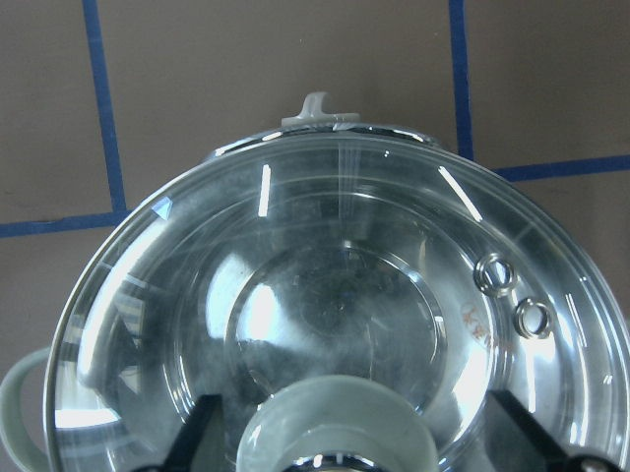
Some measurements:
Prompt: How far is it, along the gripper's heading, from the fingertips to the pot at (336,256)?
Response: 11 cm

